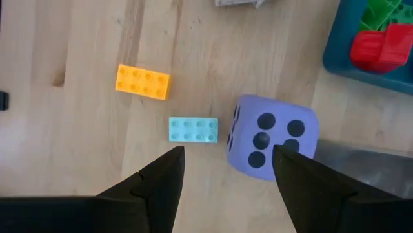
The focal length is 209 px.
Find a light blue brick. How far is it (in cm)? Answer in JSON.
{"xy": [194, 130], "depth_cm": 26.8}
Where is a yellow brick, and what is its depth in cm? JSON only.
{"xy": [142, 82], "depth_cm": 25.3}
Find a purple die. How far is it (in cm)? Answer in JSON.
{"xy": [272, 131], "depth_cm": 19.7}
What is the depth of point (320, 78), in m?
0.266
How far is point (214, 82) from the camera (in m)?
0.271
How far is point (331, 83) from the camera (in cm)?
26.6
